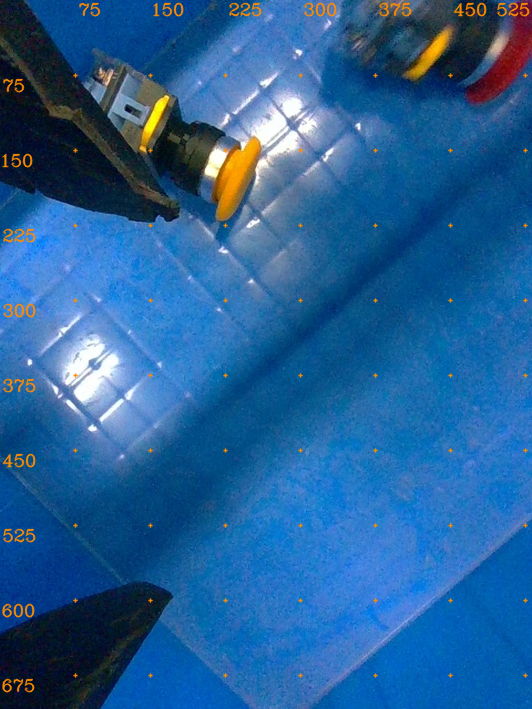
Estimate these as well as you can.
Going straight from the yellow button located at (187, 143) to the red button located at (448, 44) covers 11.2 cm.
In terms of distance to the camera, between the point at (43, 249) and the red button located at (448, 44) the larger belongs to the point at (43, 249).
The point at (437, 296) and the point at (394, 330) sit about 2.7 cm from each other.
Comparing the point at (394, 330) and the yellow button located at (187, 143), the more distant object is the point at (394, 330).
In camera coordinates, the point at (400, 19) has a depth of 17.6 cm.
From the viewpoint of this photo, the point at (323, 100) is 21.4 cm away.
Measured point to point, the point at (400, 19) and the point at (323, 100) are 4.7 cm apart.
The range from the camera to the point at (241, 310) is 22.1 cm.
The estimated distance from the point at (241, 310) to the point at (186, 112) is 9.8 cm.
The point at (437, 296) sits 22.2 cm from the camera.
